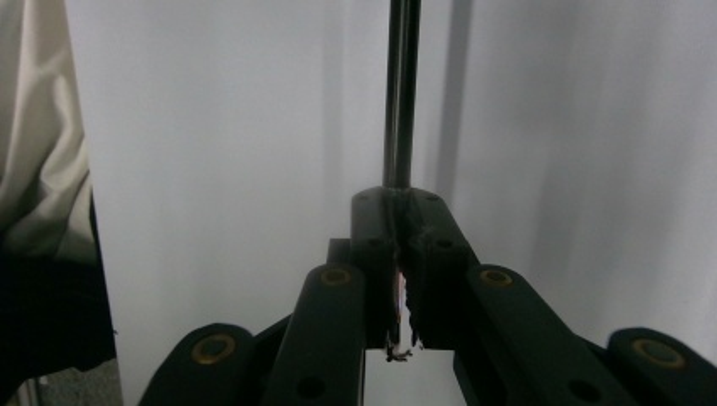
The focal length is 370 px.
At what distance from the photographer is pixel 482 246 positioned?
0.163 m

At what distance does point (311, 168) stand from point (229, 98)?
47 millimetres

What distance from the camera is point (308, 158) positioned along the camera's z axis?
0.164 meters

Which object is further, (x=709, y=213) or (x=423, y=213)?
(x=709, y=213)

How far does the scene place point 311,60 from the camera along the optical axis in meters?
0.154

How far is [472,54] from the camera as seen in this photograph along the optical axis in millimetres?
146

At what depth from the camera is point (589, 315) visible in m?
0.165

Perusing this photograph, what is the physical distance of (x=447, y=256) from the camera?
0.074 metres

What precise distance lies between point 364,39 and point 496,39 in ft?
0.171

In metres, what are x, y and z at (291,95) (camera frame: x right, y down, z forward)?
(-0.028, -0.046, 0.158)

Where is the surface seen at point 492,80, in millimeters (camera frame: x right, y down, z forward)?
(54, -49, 147)

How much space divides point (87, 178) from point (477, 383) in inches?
10.50

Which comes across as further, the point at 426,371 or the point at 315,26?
the point at 426,371

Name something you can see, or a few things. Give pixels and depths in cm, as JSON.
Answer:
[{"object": "rod", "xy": [403, 93], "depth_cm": 8.2}]

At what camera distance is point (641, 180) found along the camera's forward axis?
5.88 inches

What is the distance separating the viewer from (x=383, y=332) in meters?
0.079

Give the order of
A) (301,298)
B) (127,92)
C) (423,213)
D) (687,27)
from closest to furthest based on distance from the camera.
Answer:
1. (301,298)
2. (423,213)
3. (687,27)
4. (127,92)

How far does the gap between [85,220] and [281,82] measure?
20.1 centimetres
